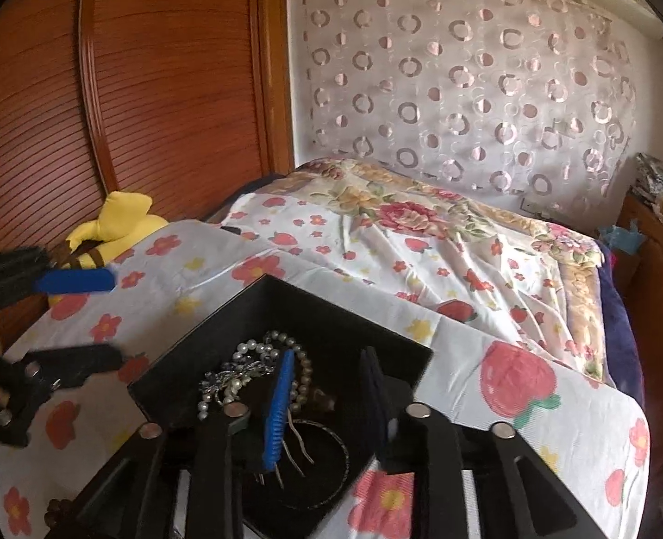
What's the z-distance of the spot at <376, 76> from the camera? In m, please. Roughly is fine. About 1.56 m from the camera.
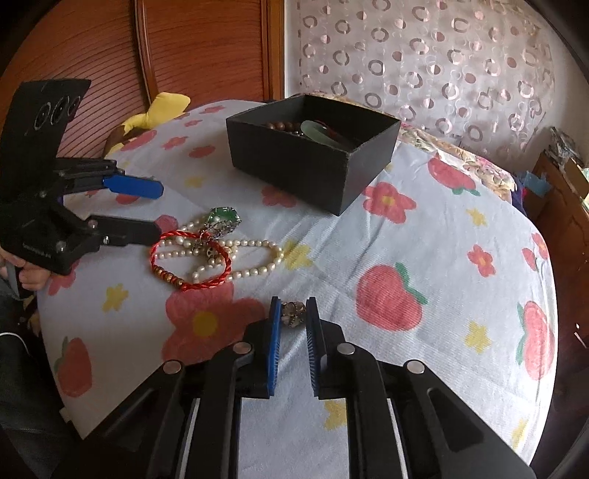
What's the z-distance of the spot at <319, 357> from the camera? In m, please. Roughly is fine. About 0.07 m from the camera.
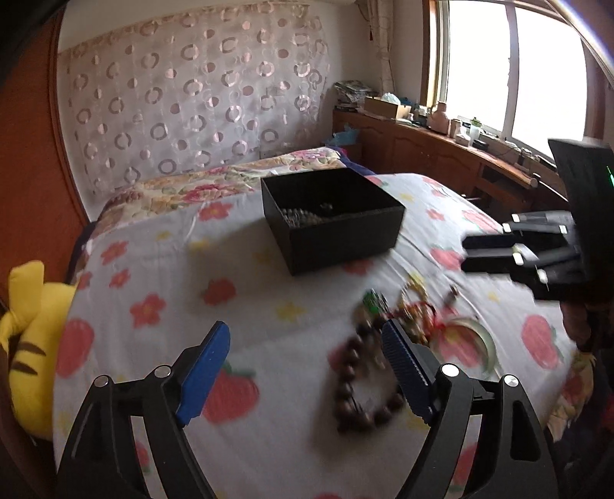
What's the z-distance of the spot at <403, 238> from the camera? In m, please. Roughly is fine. About 0.28 m from the camera.
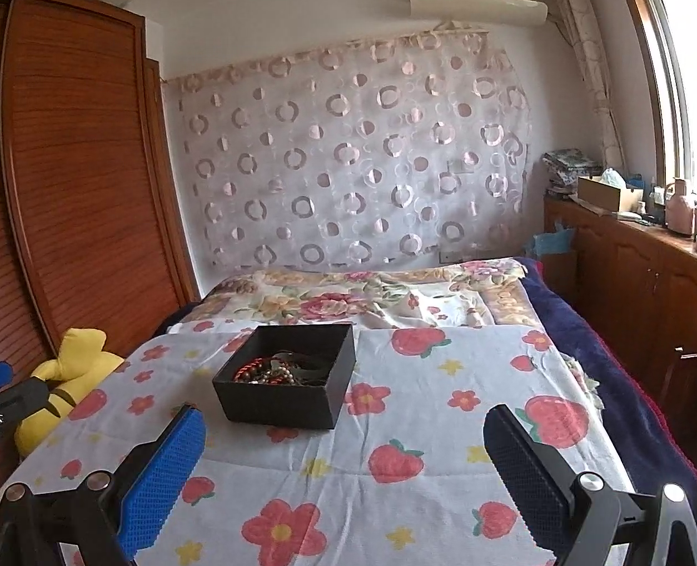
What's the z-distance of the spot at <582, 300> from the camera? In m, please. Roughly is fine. About 1.56 m from the camera.
